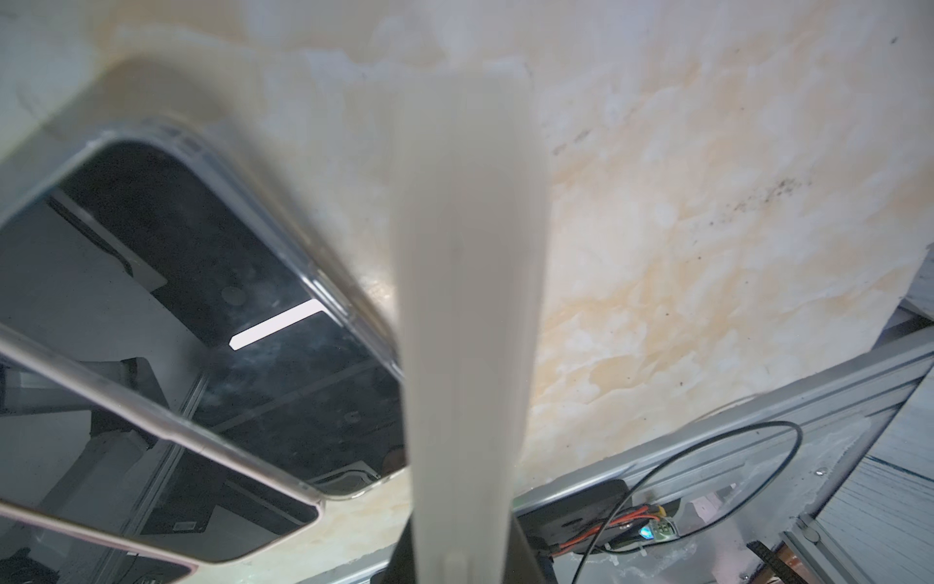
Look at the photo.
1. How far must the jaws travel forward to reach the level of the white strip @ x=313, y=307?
31 mm
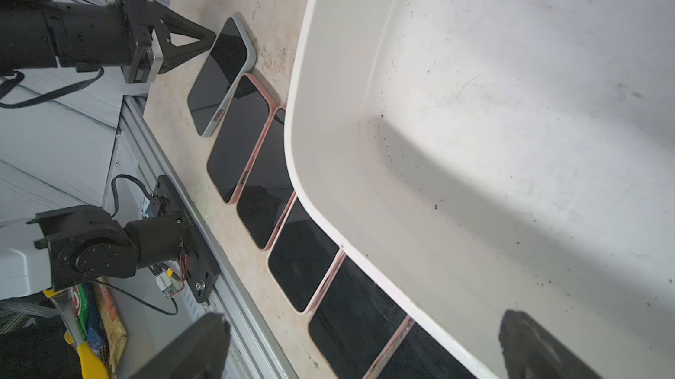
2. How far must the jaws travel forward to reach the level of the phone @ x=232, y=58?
311 mm
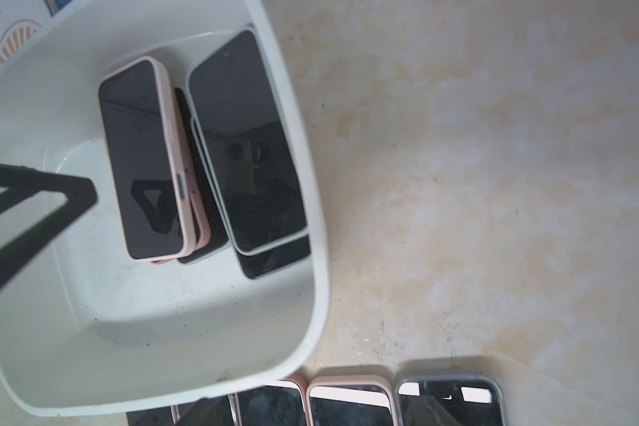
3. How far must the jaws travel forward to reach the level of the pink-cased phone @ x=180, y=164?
158 mm
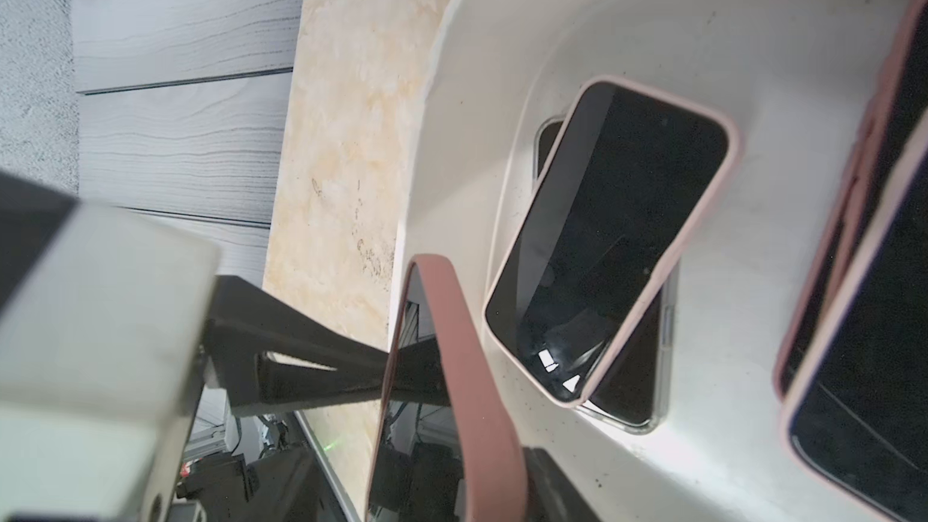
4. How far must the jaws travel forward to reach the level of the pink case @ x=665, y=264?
88 mm
